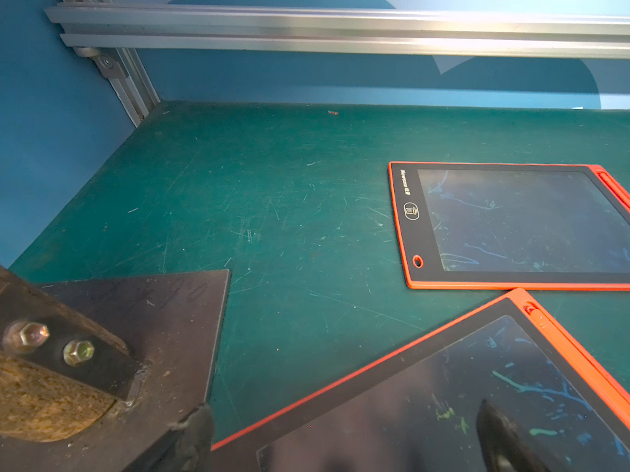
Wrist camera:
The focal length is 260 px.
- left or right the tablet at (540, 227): right
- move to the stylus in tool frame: 26 centimetres right, 4 centimetres up and 20 centimetres forward
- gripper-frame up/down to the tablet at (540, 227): 1 centimetre up
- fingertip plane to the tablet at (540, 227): 15 centimetres
